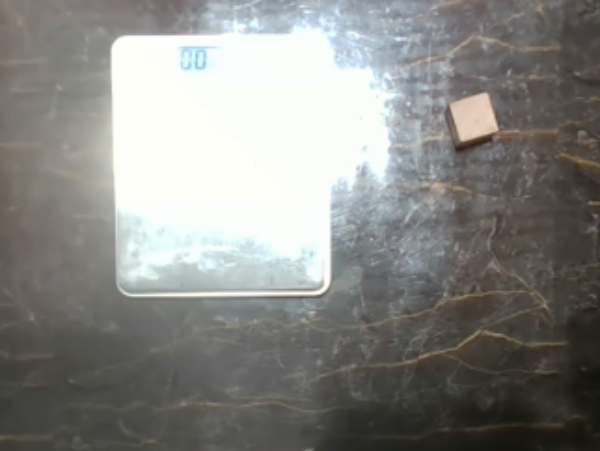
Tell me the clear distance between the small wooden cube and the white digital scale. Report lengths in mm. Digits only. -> 45
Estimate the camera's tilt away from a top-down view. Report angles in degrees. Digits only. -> 3
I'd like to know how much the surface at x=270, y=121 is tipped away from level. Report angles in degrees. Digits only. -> 5
